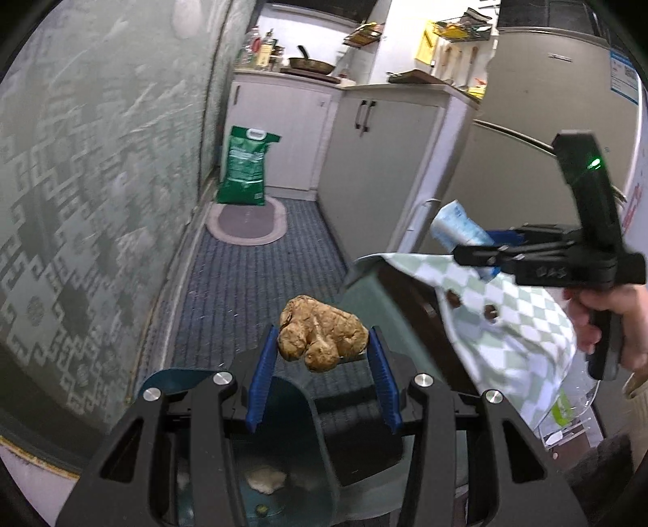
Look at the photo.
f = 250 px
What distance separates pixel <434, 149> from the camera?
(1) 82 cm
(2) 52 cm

2

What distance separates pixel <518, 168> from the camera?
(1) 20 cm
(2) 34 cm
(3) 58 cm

2

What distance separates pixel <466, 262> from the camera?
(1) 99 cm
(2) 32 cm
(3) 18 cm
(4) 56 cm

3

